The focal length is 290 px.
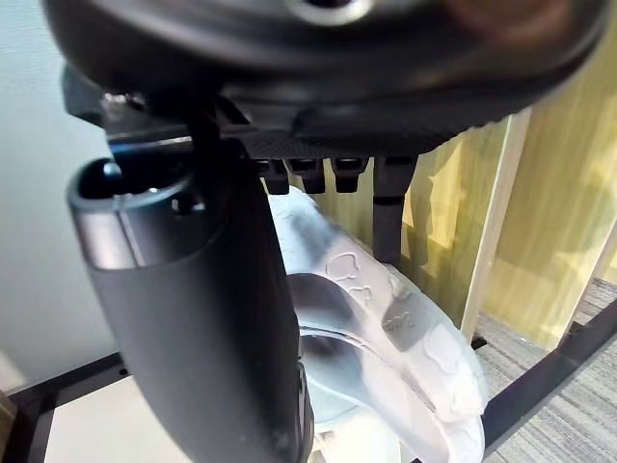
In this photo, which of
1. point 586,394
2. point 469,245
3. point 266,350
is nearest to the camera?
point 266,350

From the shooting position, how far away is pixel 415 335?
139mm

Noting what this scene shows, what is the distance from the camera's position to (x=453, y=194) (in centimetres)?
13.8

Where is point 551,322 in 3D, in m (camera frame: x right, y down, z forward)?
(0.236, 0.086, 0.287)

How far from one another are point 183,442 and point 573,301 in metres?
0.333

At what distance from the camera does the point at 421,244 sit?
0.541ft

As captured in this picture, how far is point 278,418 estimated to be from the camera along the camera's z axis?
7.3cm

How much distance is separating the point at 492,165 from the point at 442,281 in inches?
2.61

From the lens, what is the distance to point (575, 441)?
1.865 feet

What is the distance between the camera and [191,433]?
0.067 metres

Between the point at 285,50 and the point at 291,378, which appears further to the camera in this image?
the point at 291,378

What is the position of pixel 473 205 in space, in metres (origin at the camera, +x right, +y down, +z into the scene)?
(0.072, -0.014, 0.131)

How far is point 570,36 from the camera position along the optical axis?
46 mm

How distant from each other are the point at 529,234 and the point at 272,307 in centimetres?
30.1

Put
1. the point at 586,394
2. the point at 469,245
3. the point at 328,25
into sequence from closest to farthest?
the point at 328,25, the point at 469,245, the point at 586,394

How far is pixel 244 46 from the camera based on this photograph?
45 mm

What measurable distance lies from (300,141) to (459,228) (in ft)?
0.358

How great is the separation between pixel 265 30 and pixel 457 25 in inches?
1.12

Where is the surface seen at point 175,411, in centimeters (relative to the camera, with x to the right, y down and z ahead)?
(-3.1, 3.9, 6.5)

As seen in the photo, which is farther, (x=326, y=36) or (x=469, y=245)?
(x=469, y=245)

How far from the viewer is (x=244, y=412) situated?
67 mm

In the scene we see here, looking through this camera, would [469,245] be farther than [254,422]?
Yes

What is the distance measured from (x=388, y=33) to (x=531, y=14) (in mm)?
22
